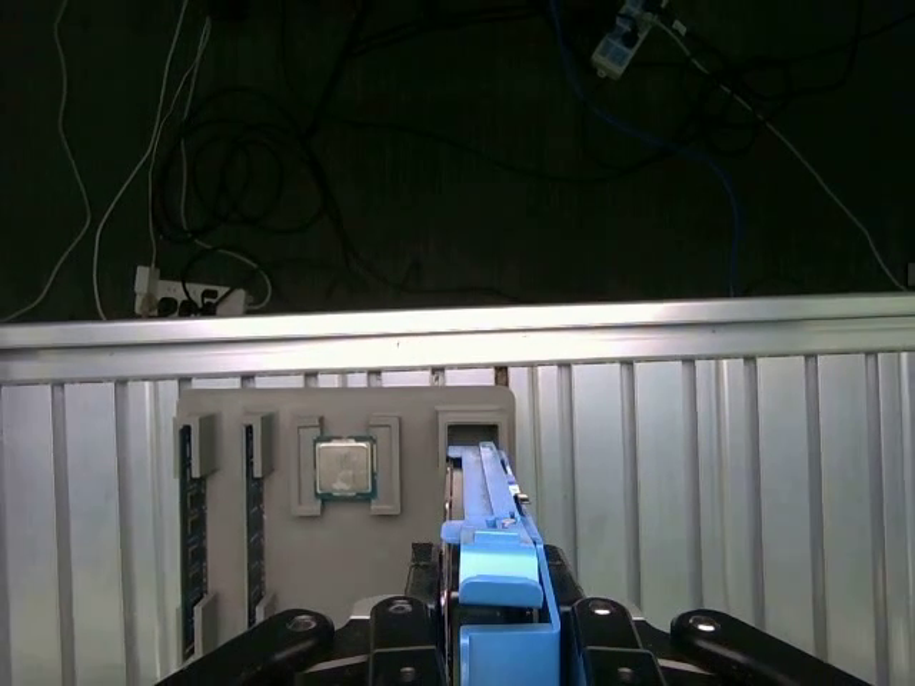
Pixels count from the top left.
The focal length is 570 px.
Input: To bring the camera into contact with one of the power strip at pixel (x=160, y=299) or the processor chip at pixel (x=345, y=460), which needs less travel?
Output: the processor chip
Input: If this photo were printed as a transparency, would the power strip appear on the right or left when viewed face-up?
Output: left
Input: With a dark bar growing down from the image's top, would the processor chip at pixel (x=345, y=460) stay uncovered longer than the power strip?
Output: yes
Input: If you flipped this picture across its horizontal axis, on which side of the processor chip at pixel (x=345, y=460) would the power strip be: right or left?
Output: left
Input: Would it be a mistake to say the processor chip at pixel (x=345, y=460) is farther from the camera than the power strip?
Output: yes
